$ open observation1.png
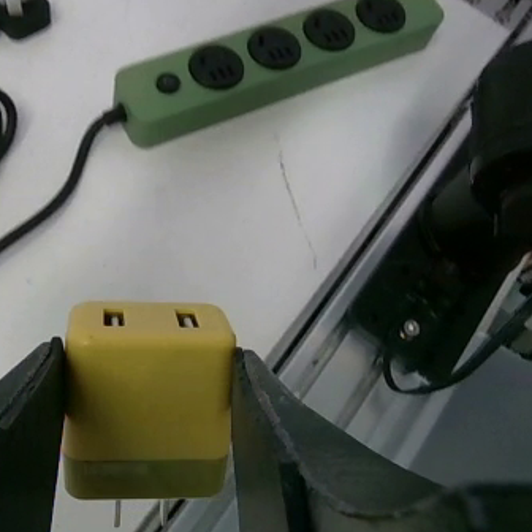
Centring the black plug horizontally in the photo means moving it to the right.
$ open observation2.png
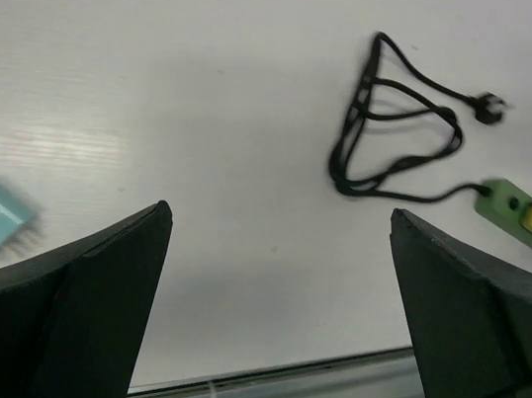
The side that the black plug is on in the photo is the right.
